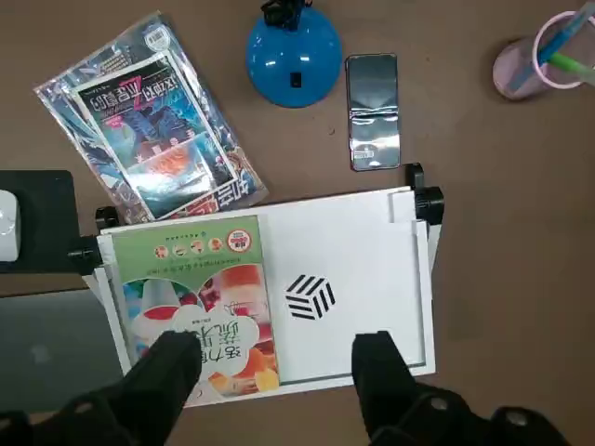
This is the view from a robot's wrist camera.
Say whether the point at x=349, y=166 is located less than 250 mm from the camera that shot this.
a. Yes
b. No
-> b
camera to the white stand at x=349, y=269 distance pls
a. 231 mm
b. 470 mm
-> b
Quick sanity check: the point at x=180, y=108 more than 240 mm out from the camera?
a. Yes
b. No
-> a
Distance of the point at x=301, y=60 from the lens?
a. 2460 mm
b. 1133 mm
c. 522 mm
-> c
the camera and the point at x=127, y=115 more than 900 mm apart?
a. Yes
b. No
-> b
